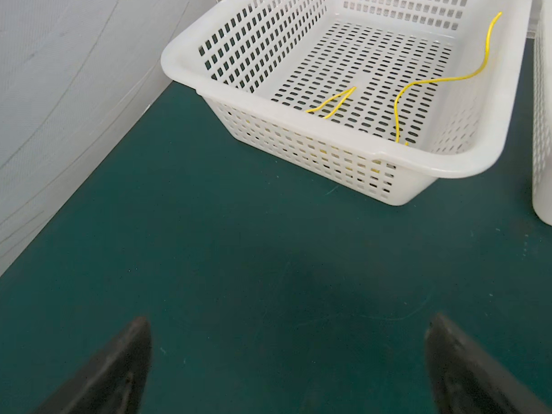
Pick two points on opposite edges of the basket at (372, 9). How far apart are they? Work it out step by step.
Physical size ≈ 26.1 cm
Opposite edges: (176, 37), (515, 86)
Size in the image = √((515 − 176)² + (86 − 37)²) = 343 px
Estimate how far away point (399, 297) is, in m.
0.225
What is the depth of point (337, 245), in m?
0.253
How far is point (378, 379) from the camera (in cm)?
19.6
